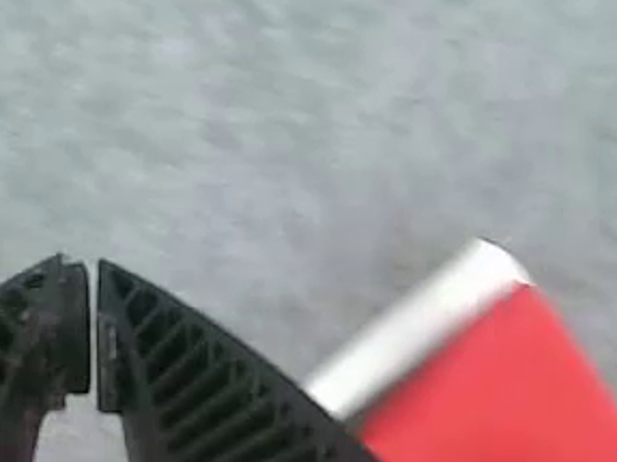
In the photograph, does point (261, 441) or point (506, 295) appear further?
point (506, 295)

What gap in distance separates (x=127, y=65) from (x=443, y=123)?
0.347 ft

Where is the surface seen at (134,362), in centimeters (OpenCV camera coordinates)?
(-2.0, 1.6, 11.5)

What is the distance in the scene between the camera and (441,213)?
0.329 meters

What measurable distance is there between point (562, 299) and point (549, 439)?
7.0cm

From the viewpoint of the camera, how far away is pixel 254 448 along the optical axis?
0.329 feet

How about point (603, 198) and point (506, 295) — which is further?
point (603, 198)

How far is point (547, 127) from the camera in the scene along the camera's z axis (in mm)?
338

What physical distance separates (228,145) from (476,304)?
9.1 centimetres

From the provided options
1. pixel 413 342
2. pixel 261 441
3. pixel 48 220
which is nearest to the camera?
pixel 261 441

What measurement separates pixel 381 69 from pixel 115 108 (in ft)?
0.282

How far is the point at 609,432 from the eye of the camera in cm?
30.5

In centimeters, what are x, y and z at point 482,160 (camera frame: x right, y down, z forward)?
(5.6, -2.3, 33.1)

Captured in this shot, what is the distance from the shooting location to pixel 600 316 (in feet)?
1.190

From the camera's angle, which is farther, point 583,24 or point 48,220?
point 583,24

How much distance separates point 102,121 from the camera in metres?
0.278

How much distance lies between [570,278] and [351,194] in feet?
0.290

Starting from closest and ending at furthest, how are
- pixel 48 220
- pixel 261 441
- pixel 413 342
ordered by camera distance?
1. pixel 261 441
2. pixel 48 220
3. pixel 413 342

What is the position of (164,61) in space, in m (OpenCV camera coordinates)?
(-0.042, -0.050, 0.281)

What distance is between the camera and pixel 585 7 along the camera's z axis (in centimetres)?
33.5

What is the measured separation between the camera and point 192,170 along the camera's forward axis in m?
0.292

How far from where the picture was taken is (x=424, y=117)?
0.319 meters

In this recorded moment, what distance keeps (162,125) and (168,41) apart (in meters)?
0.025
